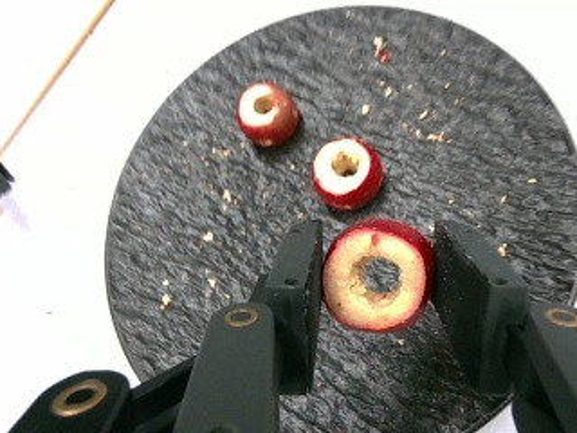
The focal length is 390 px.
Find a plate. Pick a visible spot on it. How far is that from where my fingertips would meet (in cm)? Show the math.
Where the fingertips would meet: pixel (376, 238), depth ≈ 11.2 cm
Plate: pixel (505, 163), depth ≈ 16.2 cm
Ahead = object depth - fingertip depth = 16.2 - 11.2 = 5.0 cm
Right of the fingertips ≈ 5.8 cm
Down from the fingertips ≈ -2.8 cm
Straight-line distance = sqrt(ahead^2 + right^2 + down^2) = sqrt(5.0^2 + 5.8^2 + (-2.8)^2) = 8.2 cm
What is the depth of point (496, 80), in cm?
17.0
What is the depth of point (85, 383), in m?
0.056
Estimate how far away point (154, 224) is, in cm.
19.1
